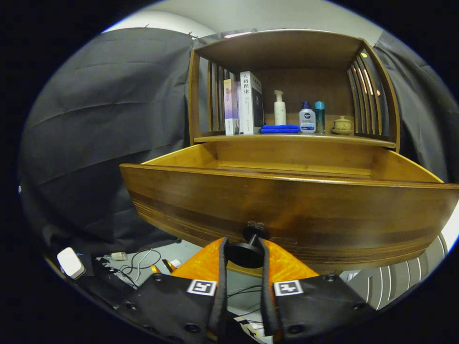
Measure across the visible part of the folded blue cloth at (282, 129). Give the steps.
Actual size ~ 13.5 cm
Endpoints: (260, 129), (300, 129)
Size in the image = 300 - 260 = 40 px
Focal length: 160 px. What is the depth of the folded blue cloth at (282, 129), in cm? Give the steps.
Distance from the camera = focal length * actual size / size in the image = 160 * 13.5 / 40 = 54.0 cm
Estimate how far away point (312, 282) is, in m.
0.062
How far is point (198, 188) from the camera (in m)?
0.166
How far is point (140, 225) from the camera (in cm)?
91.1
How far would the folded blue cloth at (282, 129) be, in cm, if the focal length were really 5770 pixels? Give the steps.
Distance from the camera = focal length * actual size / size in the image = 5770 * 13.5 / 40 = 1947.4 cm
